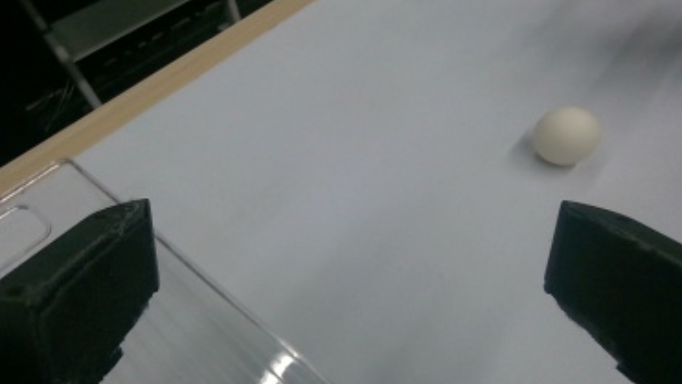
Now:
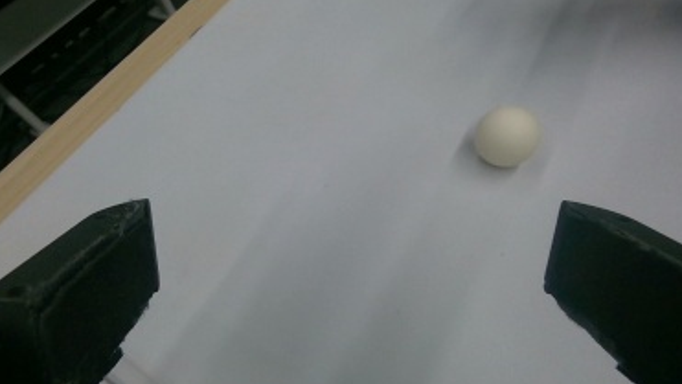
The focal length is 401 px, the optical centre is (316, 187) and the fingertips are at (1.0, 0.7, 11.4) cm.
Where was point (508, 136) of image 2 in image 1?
[567, 136]
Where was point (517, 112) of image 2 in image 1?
[580, 111]
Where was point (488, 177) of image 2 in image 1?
[542, 173]
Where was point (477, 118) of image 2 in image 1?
[537, 117]
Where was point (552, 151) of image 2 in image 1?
[611, 152]
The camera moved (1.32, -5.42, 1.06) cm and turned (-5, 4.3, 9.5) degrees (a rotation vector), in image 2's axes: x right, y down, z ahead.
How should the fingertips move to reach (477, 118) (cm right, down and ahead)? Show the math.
Same point in image 1: (537, 117)
Lens distortion: small
Corrected for the turn = (537, 117) rotated by (5, -4.3, -9.5) degrees = (487, 51)
Shift in y = 51 − 118 = -67 px
Pixels from centre = 51 − 187 = -136 px
Depth = (focal length × move down − pixels from centre × move ahead) / shift = (401 × (-5.42) − (-136) × 1.06) / (-67) = (-2173.42 − (-144.16)) / (-67) = -2029.26 / (-67) = 30.3 cm
Right of the camera = (x − centre x) × depth / focal length = (477 − 316) × 30.3 / 401 = 12.2 cm
Down from the camera = (y − centre y) × depth / focal length = (118 − 187) × 30.3 / 401 = -5.2 cm
From the fingertips = (right, down, depth) − fingertips = (12.2, -5.2, 30.3) − (1.0, 0.7, 11.4) = (11.2, -5.9, 18.9) cm
Between the fingers? no
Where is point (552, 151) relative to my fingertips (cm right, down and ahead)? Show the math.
Same point in image 1: (611, 152)
Lens distortion: small
Corrected for the turn = (611, 152) rotated by (5, -4.3, -9.5) degrees = (559, 75)
Shift in y = 75 − 151 = -76 px
Pixels from centre = 75 − 187 = -112 px
Depth = (focal length × move down − pixels from centre × move ahead) / shift = (401 × (-5.42) − (-112) × 1.06) / (-76) = (-2173.42 − (-118.72)) / (-76) = -2054.7 / (-76) = 27.0 cm
Right of the camera ≈ 16.1 cm
Down from the camera ≈ -2.5 cm
From the fingertips = (right, down, depth) − fingertips = (16.1, -2.5, 27.0) − (1.0, 0.7, 11.4) = (15.1, -3.2, 15.6) cm
Between the fingers? no
